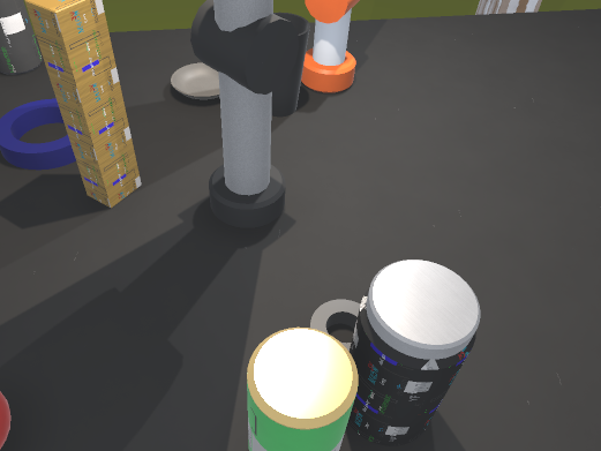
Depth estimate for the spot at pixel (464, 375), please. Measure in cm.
Close to 44cm.
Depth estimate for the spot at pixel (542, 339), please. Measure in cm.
Close to 47cm.
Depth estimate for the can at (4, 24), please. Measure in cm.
Close to 68cm.
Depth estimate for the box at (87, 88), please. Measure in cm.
Close to 46cm.
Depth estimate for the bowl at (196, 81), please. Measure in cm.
Close to 74cm.
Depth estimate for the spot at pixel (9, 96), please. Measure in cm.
Close to 70cm.
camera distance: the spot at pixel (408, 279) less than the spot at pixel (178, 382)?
Yes.
